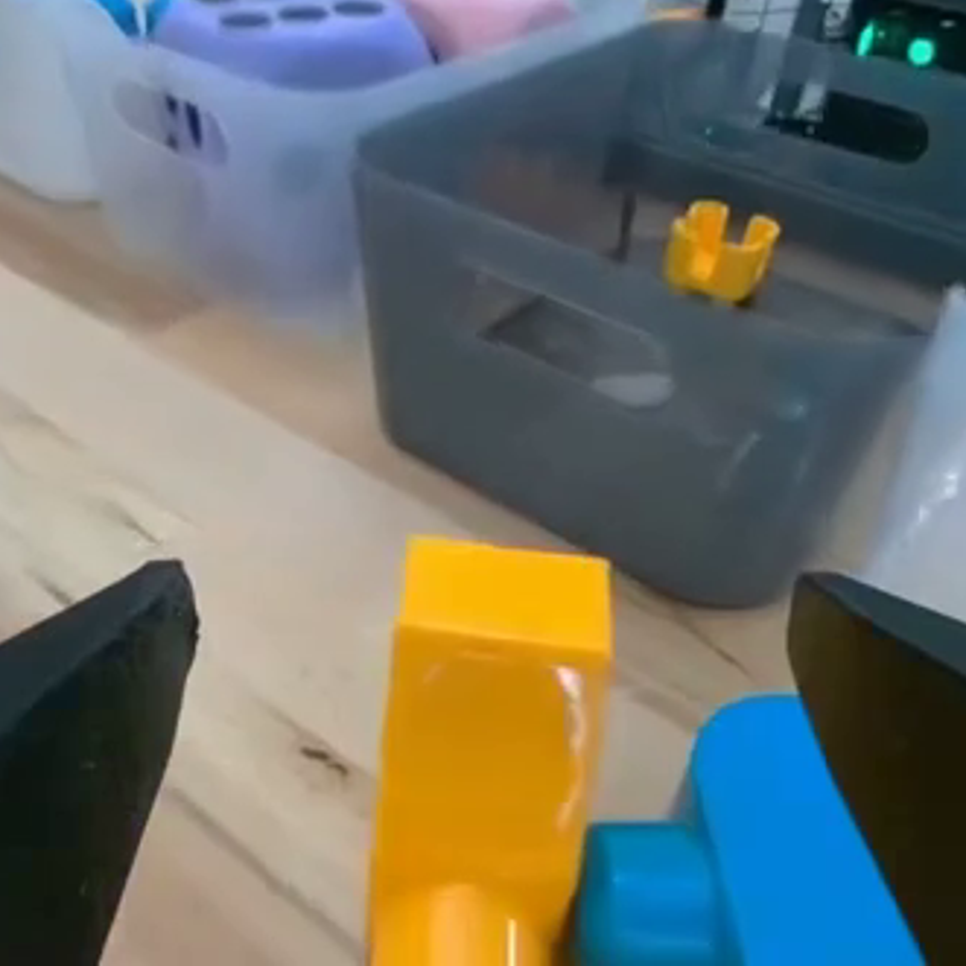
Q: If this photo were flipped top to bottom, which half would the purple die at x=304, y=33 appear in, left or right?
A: left
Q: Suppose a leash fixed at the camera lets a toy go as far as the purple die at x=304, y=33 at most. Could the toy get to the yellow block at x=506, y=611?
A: yes
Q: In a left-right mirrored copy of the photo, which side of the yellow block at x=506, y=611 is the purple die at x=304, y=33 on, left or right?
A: right
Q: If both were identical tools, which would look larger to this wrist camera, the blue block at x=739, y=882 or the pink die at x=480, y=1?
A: the blue block
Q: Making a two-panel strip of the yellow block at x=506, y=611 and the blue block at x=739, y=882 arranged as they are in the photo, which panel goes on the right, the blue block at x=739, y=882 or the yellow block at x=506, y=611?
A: the blue block
